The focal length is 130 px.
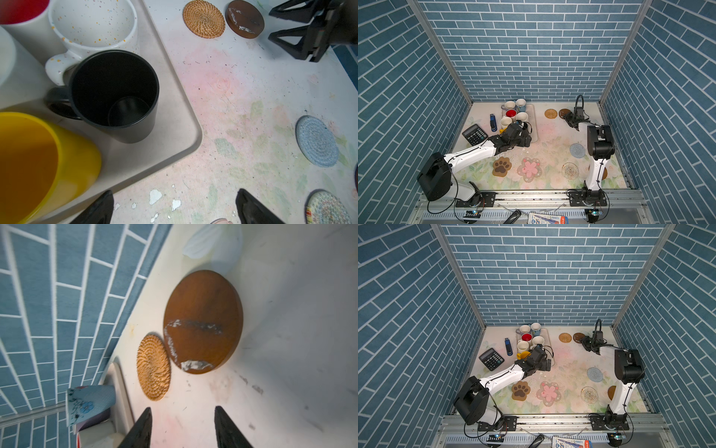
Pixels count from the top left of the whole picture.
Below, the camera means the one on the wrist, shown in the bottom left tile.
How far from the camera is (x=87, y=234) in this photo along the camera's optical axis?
0.618ft

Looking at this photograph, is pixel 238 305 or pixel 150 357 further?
pixel 150 357

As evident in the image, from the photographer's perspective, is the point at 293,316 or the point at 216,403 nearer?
the point at 293,316

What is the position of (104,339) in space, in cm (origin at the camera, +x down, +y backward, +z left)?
(-0.2, -39.7, 24.5)

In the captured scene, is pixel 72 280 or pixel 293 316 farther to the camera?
pixel 72 280

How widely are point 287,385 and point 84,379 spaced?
27.53 inches

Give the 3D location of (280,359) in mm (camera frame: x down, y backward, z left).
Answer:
(13, -98, -76)

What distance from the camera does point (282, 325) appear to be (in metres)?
0.097

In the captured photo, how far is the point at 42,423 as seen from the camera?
59.7cm

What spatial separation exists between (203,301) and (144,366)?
16.4cm

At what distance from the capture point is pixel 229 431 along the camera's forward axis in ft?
0.225

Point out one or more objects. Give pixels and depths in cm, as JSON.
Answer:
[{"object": "woven tan coaster", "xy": [153, 367], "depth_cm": 21.8}, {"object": "brown disc coaster", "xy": [203, 321], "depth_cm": 13.6}]

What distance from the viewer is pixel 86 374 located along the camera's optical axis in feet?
1.721

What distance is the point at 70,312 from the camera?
27.6cm

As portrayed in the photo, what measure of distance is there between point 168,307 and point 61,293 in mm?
221

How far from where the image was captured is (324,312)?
82 mm

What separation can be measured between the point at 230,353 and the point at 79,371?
582mm

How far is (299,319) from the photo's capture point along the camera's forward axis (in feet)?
0.296
